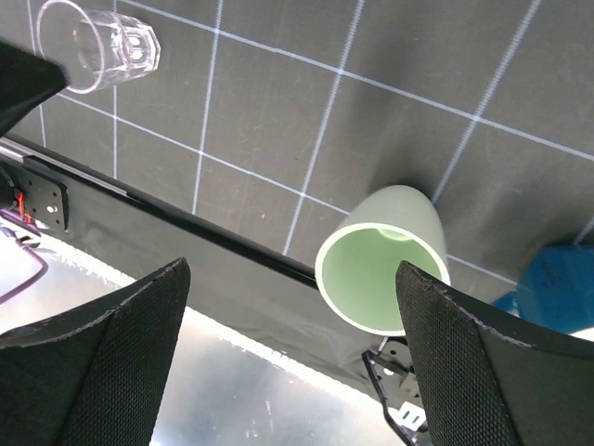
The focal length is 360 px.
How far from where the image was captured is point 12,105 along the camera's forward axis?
0.183 m

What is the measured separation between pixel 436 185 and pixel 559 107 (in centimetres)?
9.1

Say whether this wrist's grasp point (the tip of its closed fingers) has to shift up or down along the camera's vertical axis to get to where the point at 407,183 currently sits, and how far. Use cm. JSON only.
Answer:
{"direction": "up", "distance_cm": 4.9}

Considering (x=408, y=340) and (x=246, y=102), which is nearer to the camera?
(x=408, y=340)

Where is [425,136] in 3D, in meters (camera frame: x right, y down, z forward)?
(0.095, -0.065, 0.271)

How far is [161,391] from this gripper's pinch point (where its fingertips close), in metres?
0.064

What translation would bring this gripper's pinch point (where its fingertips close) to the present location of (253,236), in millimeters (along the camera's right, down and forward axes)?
(-42, -4, 220)

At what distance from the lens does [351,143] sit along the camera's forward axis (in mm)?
294

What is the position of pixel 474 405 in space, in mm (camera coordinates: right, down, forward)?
(41, 42, 83)

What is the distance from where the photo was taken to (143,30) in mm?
309

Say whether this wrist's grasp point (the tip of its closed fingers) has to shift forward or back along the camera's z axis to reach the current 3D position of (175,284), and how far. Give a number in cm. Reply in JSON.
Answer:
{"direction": "back", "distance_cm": 1.9}

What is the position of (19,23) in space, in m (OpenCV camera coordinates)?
(-0.280, -0.200, 0.363)

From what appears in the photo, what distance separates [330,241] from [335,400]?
282mm

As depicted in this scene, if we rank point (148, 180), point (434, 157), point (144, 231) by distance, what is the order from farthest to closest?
point (144, 231) → point (148, 180) → point (434, 157)

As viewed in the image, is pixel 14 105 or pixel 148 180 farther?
pixel 148 180

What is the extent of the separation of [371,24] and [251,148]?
0.460ft

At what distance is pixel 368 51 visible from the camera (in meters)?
0.261

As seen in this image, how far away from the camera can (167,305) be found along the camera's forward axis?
122 mm

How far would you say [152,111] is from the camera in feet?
1.148

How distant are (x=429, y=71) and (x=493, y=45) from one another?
0.134ft

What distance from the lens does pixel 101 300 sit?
0.325 ft

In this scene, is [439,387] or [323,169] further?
[323,169]

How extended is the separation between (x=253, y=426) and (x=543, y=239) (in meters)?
0.430

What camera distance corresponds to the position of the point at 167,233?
1.340 feet

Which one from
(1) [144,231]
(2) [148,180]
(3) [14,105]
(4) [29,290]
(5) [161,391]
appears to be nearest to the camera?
(5) [161,391]

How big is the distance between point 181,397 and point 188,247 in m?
0.270

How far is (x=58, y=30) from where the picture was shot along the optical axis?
335 millimetres
